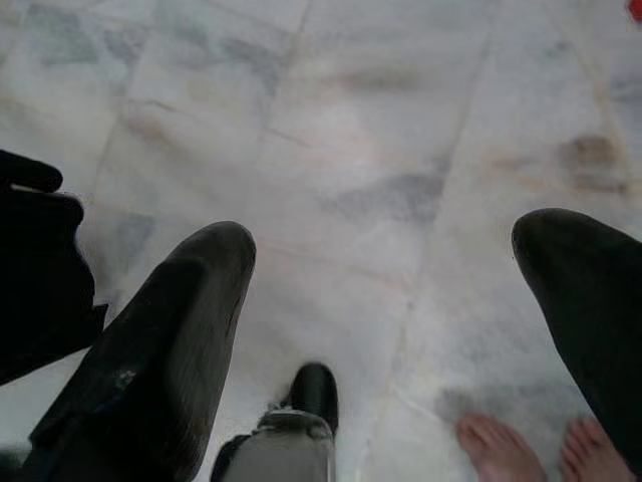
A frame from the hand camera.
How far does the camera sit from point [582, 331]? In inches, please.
The camera is 3.0 inches from point [582, 331].
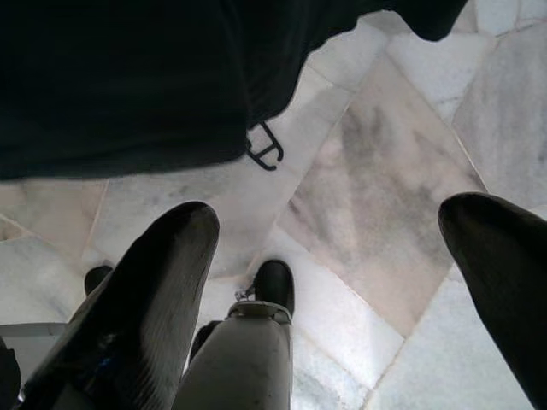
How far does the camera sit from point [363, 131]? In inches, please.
The camera is 24.7 inches from point [363, 131].
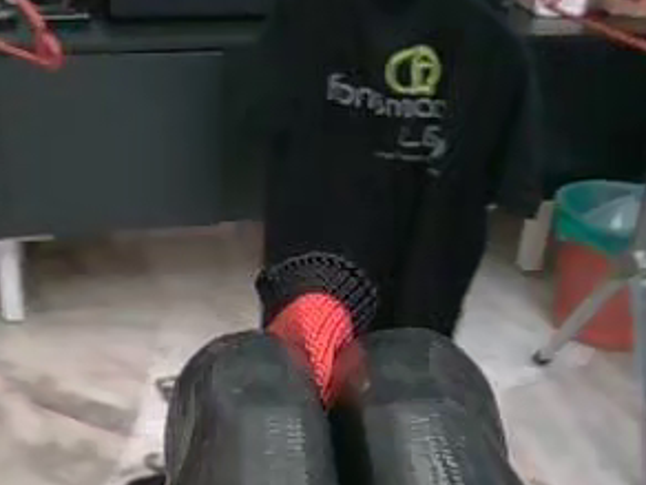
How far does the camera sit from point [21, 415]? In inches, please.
The camera is 54.3 inches from point [21, 415].
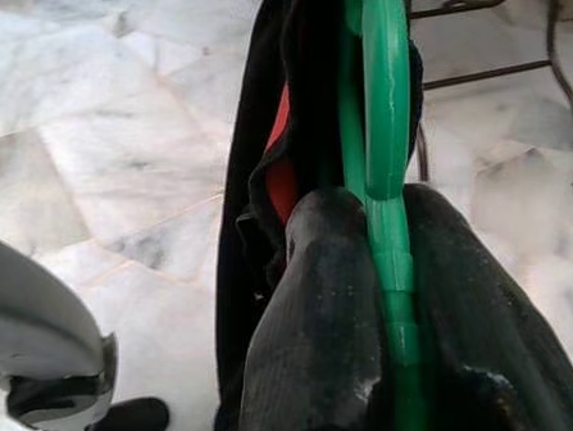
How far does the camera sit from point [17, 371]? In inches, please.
The camera is 16.0 inches from point [17, 371].
